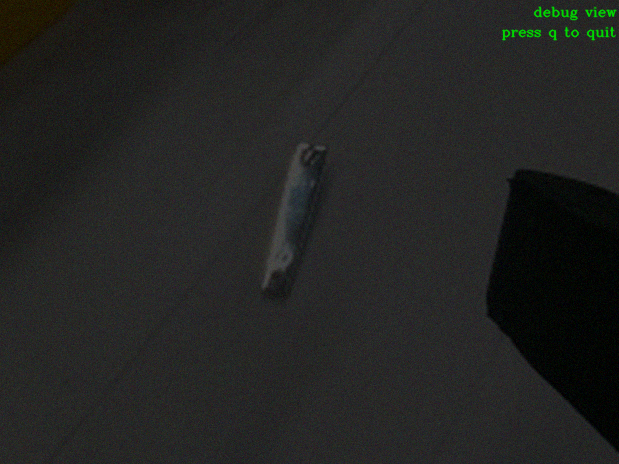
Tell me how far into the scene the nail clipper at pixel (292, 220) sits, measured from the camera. 9 inches
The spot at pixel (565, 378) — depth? 4 inches
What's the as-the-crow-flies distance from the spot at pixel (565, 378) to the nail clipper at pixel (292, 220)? 6 inches
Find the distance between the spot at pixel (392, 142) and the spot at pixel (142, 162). 4 inches
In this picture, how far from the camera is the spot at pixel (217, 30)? 11 inches
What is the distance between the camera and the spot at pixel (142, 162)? 9 inches
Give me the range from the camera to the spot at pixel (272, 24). 11 inches
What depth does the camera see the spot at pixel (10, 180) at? 9 inches
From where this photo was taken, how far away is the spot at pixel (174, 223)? 9 inches
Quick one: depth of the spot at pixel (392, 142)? 10 inches
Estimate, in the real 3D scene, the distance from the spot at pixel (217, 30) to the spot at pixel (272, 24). 1 inch
